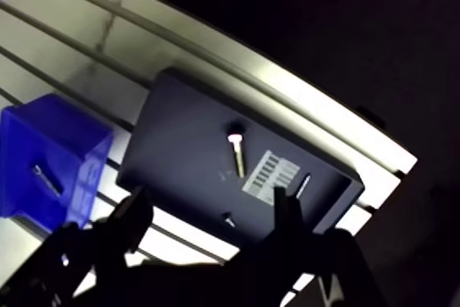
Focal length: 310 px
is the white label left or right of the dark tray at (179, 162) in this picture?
right
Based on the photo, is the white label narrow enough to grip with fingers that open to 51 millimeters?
yes
